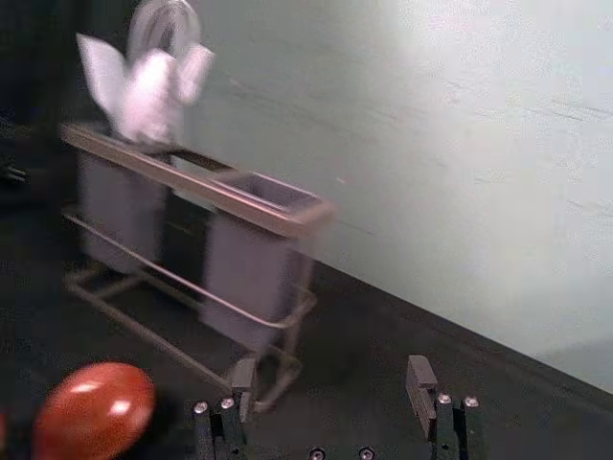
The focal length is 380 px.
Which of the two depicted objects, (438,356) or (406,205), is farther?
(406,205)

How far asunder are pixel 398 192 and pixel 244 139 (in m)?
0.392

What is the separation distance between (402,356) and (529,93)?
1.625 ft

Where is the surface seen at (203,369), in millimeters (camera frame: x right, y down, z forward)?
(-85, 115, 311)

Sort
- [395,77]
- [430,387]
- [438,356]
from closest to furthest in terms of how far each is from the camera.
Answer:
[430,387] < [438,356] < [395,77]

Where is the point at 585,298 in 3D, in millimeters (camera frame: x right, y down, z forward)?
(489, 118, 652)

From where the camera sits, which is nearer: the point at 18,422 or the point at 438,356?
the point at 18,422

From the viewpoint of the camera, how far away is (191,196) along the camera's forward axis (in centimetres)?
104.0

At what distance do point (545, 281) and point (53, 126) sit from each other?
1.057m

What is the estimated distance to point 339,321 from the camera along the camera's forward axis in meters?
0.425

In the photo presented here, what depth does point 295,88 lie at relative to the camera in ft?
2.657

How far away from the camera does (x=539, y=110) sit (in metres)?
0.611

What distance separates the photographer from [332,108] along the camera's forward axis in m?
0.781

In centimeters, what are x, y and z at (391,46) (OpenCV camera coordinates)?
(15.8, -34.1, 69.4)

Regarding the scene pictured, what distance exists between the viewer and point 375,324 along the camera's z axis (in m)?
0.433

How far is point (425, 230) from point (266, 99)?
17.84 inches

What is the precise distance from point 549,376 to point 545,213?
337 millimetres

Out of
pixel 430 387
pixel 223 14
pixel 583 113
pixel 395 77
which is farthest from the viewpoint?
pixel 223 14

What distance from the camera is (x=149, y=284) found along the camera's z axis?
403 millimetres

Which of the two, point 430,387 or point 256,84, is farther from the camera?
point 256,84

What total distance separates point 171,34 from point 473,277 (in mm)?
664

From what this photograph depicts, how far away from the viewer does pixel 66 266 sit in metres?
0.400

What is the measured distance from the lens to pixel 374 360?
378 millimetres
